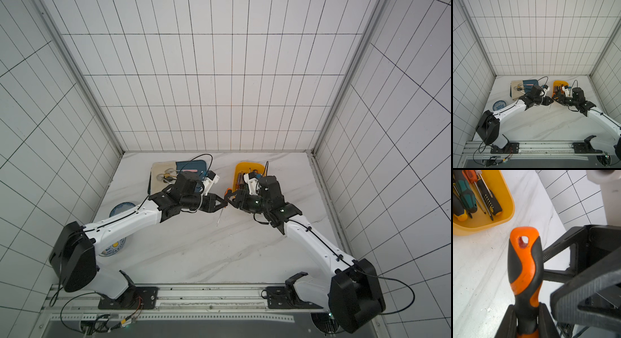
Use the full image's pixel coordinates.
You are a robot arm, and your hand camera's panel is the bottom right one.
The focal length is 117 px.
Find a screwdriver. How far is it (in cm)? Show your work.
Position in the image: (525, 272)
Edge pixels: (510, 286), (541, 286)
Size in the image = 541 − 510 = 31 px
Real size ≈ 1.9 cm
Depth = focal length × real size ÷ size in the image = 117 × 1.9 ÷ 31 = 7.2 cm
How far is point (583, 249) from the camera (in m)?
0.13
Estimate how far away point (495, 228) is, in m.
0.31
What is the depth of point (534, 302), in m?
0.07
